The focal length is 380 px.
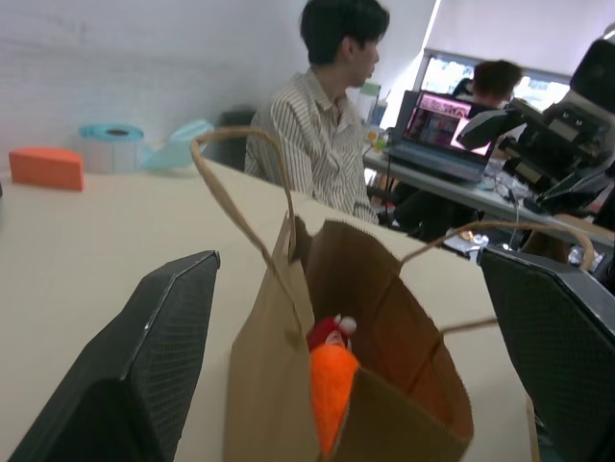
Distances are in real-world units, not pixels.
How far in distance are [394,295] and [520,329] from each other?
0.769ft

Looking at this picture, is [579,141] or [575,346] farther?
[579,141]

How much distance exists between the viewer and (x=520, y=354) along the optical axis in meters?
0.085

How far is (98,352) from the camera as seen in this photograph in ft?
0.196

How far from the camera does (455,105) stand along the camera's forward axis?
1239 mm

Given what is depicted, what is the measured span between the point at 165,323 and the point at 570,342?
73 mm

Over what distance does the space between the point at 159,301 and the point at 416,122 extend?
1.354 m

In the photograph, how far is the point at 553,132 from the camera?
0.913 feet

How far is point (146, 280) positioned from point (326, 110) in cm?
101.6

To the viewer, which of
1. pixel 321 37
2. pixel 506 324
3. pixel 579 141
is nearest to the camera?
pixel 506 324

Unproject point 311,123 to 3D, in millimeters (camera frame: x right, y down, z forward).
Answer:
(5, -294, 1008)

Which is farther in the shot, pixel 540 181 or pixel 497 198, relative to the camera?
pixel 497 198

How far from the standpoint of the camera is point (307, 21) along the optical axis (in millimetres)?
972

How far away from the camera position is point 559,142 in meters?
0.276

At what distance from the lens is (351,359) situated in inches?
10.56

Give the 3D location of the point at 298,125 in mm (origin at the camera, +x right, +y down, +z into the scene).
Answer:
(-30, -287, 1000)

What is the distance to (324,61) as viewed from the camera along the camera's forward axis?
993 millimetres
